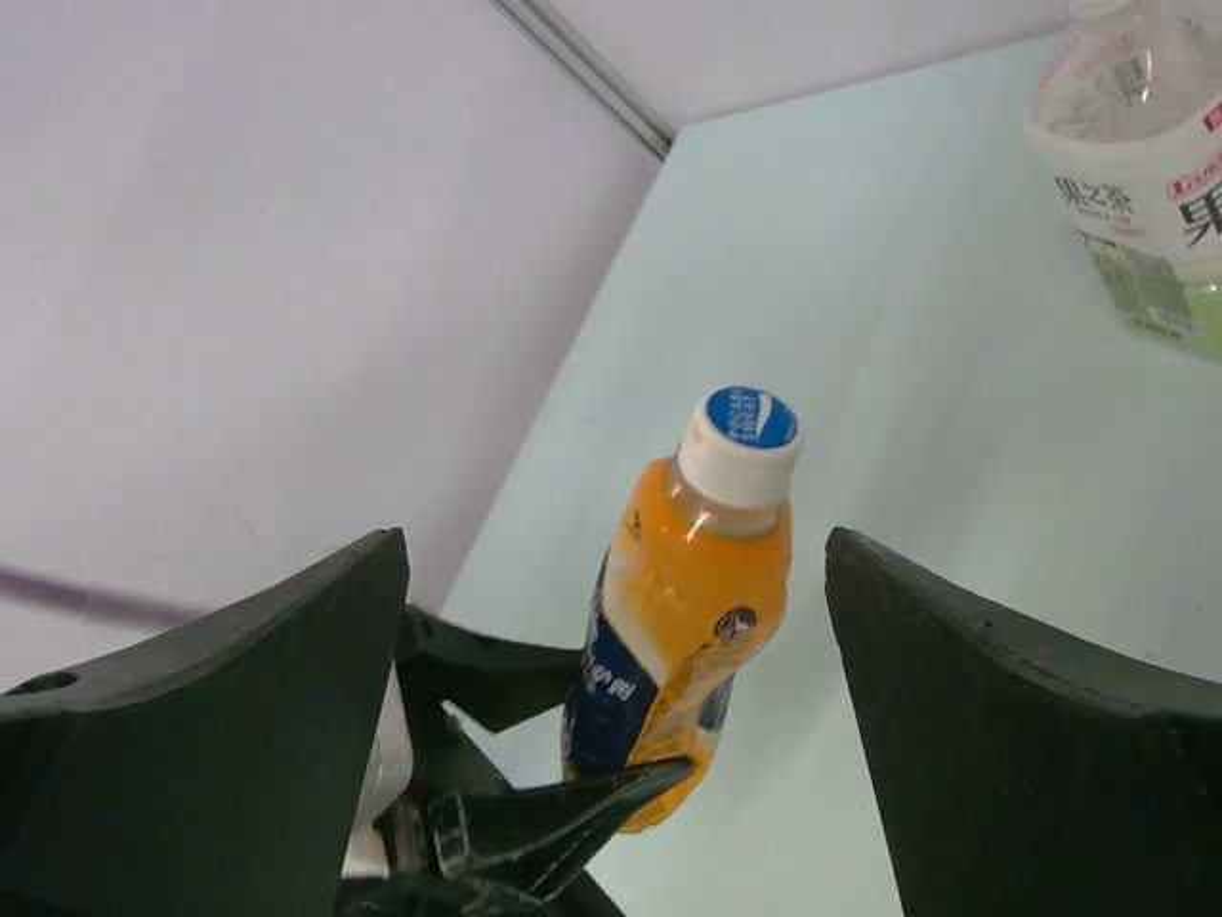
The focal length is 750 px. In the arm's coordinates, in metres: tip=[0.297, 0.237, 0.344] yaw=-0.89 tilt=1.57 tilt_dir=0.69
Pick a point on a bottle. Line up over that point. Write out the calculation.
Bottle: at (690, 591)
Spot straight below the gripper: (1125, 826)
Gap right in the picture ≈ -0.026 m
Gap up in the picture ≈ 0.022 m
Picture right, in the arm's axes = (cos(yaw), sin(yaw)) = (cos(-0.89), sin(-0.89)) = (0.629, -0.777)
Picture up, in the arm's axes = (-sin(yaw), cos(yaw)) = (0.777, 0.629)
Move = gap right × picture right + gap up × picture up = -0.026 × (0.629, -0.777) + 0.022 × (0.777, 0.629) = (0.001, 0.034) m
New position = tip + move = (0.297, 0.237) + (0.001, 0.034) = (0.298, 0.271) m
Length of the move = √(0.001² + 0.034²) = 0.034 m
Lined up before moving (within 0.02 m)? 0.034 ≥ 0.02, so no
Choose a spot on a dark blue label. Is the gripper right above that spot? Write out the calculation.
Dark blue label: at (749, 415)
Spot straight below the gripper: (1125, 826)
Gap right in the picture ≈ 0.013 m, ignoring height (the point only appears left of the landing spot because of the viewpoint)
Gap up in the picture ≈ 0.050 m
Picture right, in the arm's axes = (cos(yaw), sin(yaw)) = (cos(-0.89), sin(-0.89)) = (0.629, -0.777)
Picture up, in the arm's axes = (-sin(yaw), cos(yaw)) = (0.777, 0.629)
Move = gap right × picture right + gap up × picture up = 0.013 × (0.629, -0.777) + 0.050 × (0.777, 0.629) = (0.047, 0.021) m
New position = tip + move = (0.297, 0.237) + (0.047, 0.021) = (0.344, 0.258) m
Length of the move = √(0.047² + 0.021²) = 0.051 m
Lined up (within 0.02 m)? 0.051 ≥ 0.02, so no
